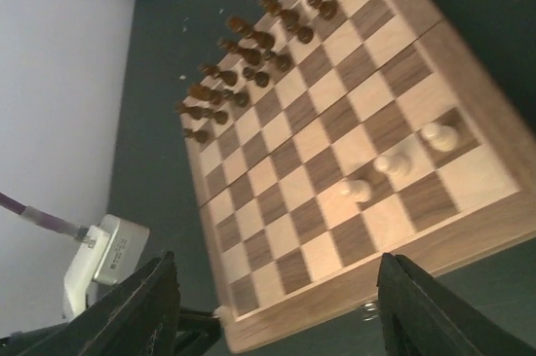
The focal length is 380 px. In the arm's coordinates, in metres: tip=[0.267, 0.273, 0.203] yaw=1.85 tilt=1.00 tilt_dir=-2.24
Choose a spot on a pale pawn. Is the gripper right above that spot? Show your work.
Pale pawn: pixel (440, 136)
Where the gripper would land: (492, 268)
Offset right in the picture ≈ -0.005 m
Offset up in the picture ≈ 0.075 m
Picture right, in the arm's axes = (cos(yaw), sin(yaw)) = (cos(1.85), sin(1.85)) = (-0.276, 0.961)
Picture up, in the arm's axes = (-sin(yaw), cos(yaw)) = (-0.961, -0.276)
Move = offset right * picture right + offset up * picture up = -0.005 * (-0.276, 0.961) + 0.075 * (-0.961, -0.276) = (-0.071, -0.026) m
Goal = tip + move = (0.267, 0.273) + (-0.071, -0.026) = (0.196, 0.247) m
Distance to move = sqrt((-0.071)^2 + (-0.026)^2) = 0.076 m
Lined up (within 0.02 m)? 0.076 >= 0.02, so no
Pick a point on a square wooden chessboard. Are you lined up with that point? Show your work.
Square wooden chessboard: pixel (384, 70)
Where the gripper would land: (492, 268)
Offset right in the picture ≈ -0.043 m
Offset up in the picture ≈ 0.139 m
Picture right, in the arm's axes = (cos(yaw), sin(yaw)) = (cos(1.85), sin(1.85)) = (-0.276, 0.961)
Picture up, in the arm's axes = (-sin(yaw), cos(yaw)) = (-0.961, -0.276)
Move = offset right * picture right + offset up * picture up = -0.043 * (-0.276, 0.961) + 0.139 * (-0.961, -0.276) = (-0.122, -0.080) m
Goal = tip + move = (0.267, 0.273) + (-0.122, -0.080) = (0.145, 0.193) m
Distance to move = sqrt((-0.122)^2 + (-0.080)^2) = 0.146 m
Lined up (within 0.02 m)? 0.146 >= 0.02, so no
